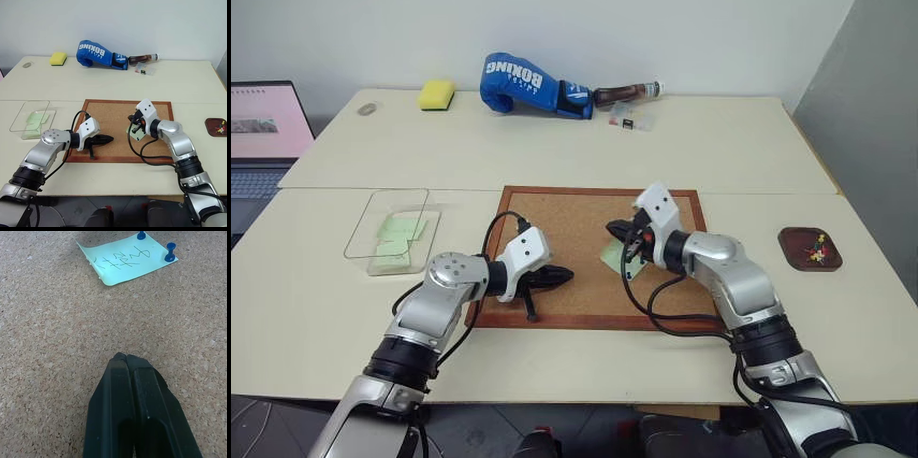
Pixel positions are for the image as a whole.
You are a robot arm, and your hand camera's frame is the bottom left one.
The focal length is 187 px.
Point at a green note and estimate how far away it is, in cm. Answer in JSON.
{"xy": [124, 259], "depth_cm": 14.9}
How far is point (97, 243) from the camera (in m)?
0.16
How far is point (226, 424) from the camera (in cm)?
8.7
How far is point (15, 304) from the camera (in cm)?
13.2
